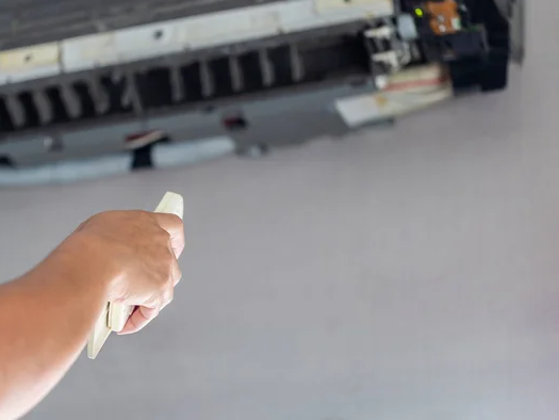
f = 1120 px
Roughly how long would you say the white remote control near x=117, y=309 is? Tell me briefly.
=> That's around 6 inches.
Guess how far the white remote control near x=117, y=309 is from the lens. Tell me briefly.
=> The white remote control near x=117, y=309 sits about 37 inches away.
